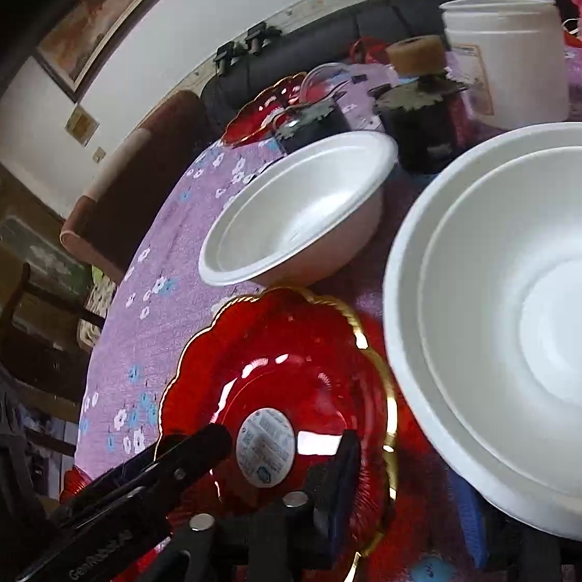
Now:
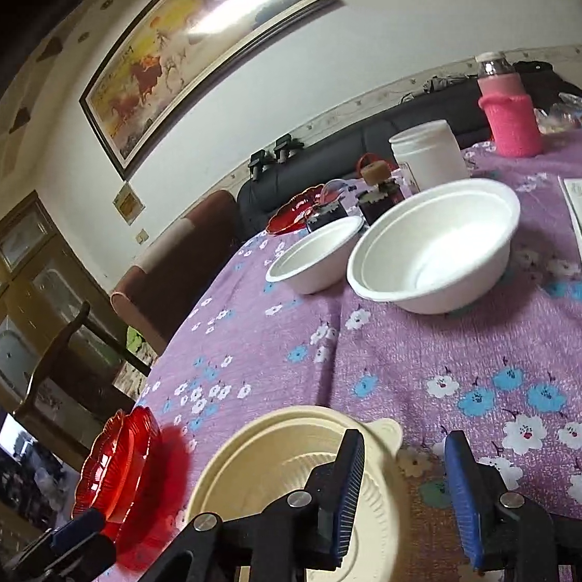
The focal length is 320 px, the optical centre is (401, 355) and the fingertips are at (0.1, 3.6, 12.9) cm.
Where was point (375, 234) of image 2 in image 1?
[442, 206]
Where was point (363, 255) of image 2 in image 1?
[419, 264]
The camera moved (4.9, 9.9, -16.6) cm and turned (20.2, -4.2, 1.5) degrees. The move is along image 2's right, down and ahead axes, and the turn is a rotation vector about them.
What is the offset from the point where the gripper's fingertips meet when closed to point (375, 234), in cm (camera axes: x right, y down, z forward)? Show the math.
Match in image 1: (442, 206)
Lens distortion: large, but it has little effect on this depth
Corrected for the turn = (442, 206) rotated by (-20.2, 4.2, -1.5) degrees = (459, 326)
Parallax in y = 326 − 234 = 92 px
Pixels from centre = 326 − 355 = -29 px
Depth = (focal length × move down − pixels from centre × move ahead) / parallax = (320 × 9.9 − (-29) × (-16.6)) / 92 = (3168 − 481.4) / 92 = 2686.6 / 92 = 29.2 cm
Right of the camera ≈ -2.5 cm
Down from the camera ≈ -11.7 cm
Offset = (right, down, depth) − fingertips = (-2.5, -11.7, 29.2) − (0.1, 3.6, 12.9) = (-2.6, -15.3, 16.3) cm
If I closed now, would that point be between the fingertips? no
